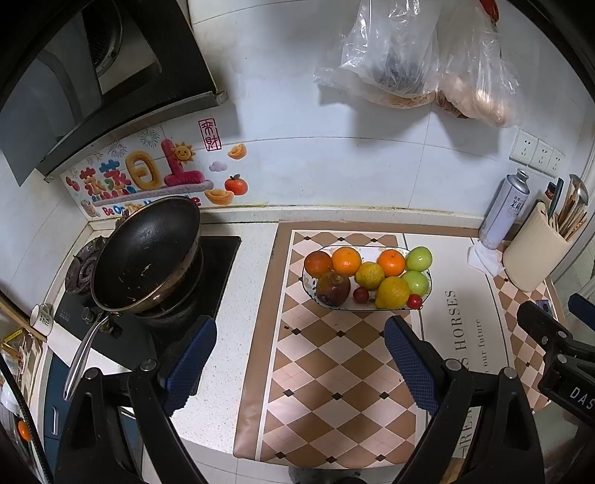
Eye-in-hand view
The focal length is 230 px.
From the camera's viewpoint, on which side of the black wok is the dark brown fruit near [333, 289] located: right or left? right
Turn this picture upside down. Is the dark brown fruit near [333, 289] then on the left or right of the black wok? left
